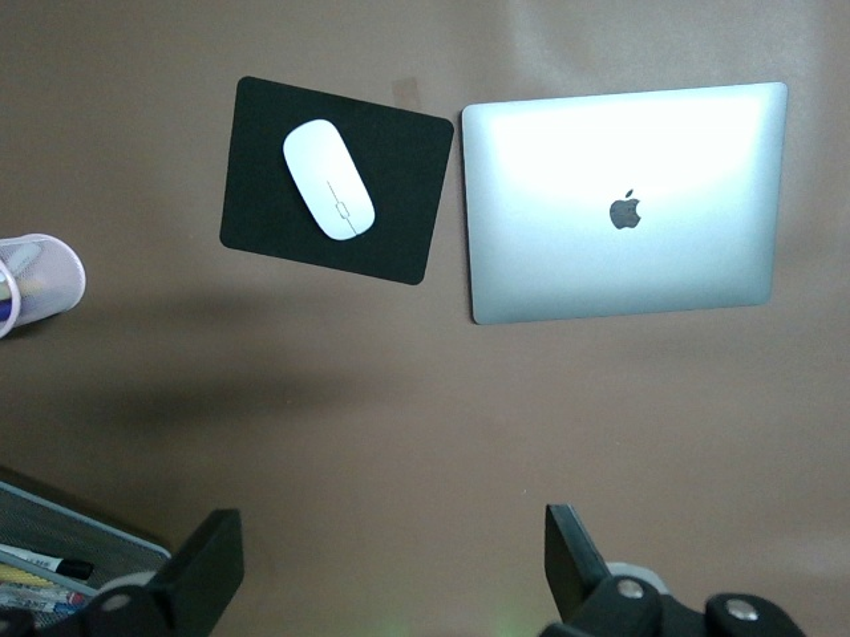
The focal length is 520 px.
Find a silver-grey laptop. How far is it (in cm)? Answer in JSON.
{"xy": [615, 205], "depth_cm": 49.6}
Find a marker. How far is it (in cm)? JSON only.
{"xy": [77, 569], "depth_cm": 55.4}
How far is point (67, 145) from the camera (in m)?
0.488
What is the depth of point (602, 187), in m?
0.492
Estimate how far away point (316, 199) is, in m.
0.482
